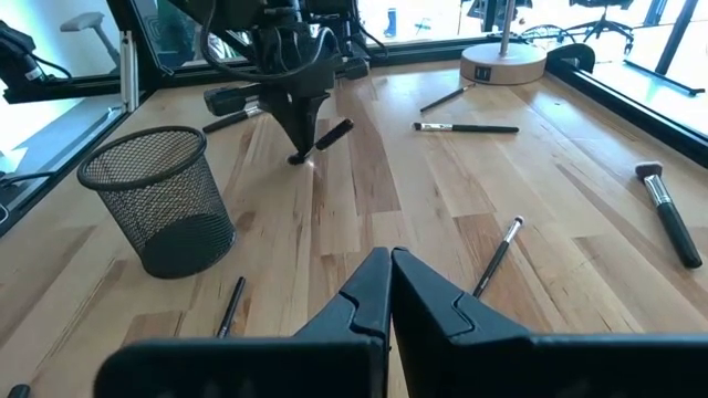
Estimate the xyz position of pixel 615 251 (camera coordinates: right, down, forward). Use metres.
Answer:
(0.204, 0.042, 0.286)

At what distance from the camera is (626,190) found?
346 mm

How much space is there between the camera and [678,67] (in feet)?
9.135

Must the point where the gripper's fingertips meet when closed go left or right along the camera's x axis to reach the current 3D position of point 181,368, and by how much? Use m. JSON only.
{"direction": "left", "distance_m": 0.028}

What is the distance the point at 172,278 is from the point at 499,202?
30.2cm

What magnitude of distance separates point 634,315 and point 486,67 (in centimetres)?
45.6

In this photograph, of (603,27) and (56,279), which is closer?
(56,279)

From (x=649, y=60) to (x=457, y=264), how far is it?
3705 mm

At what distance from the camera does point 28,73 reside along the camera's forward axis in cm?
67.3

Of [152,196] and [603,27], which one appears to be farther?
[603,27]

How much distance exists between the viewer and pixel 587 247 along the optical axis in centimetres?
29.2

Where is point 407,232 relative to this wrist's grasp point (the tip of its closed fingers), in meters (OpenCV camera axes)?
(0.030, 0.012, 0.212)

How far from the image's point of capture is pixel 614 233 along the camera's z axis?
0.301m

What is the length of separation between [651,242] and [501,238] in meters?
0.118

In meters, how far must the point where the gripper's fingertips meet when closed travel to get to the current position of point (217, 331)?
0.198

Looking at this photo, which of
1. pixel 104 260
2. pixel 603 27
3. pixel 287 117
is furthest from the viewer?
pixel 603 27

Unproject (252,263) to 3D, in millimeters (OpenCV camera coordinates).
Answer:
(-93, 55, 305)

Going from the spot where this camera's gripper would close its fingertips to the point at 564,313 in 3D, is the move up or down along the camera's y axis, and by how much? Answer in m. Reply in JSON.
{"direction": "down", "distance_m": 0.060}

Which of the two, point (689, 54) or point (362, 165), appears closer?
point (362, 165)

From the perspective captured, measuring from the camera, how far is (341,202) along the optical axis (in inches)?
14.37

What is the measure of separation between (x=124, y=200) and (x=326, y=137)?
0.261m

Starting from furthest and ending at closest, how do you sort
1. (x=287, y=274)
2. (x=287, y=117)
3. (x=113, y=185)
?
(x=287, y=117), (x=287, y=274), (x=113, y=185)

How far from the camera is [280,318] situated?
0.258 metres

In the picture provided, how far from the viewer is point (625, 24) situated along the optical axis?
3.316m

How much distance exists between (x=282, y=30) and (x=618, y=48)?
3978mm

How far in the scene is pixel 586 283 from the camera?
0.264 meters

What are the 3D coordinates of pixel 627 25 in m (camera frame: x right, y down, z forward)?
(2.469, -1.610, 3.300)
